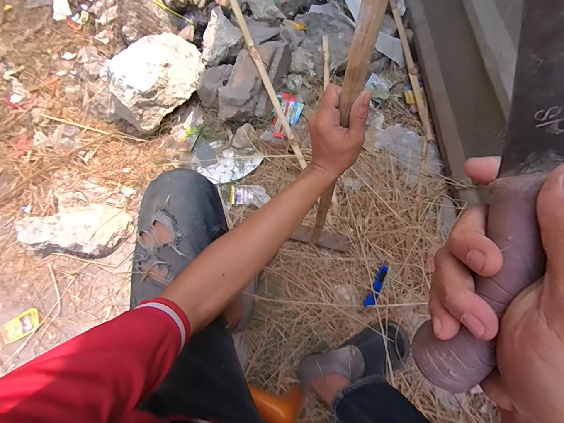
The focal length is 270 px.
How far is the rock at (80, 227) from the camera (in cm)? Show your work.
Edges: (16, 222), (128, 235)
Physical span ≈ 35.7 cm
Apparent span = √((128 - 16)² + (235 - 222)²) = 113 px
Distance = focal length · physical span / apparent span = 270 · 35.7 / 113 = 85.3 cm
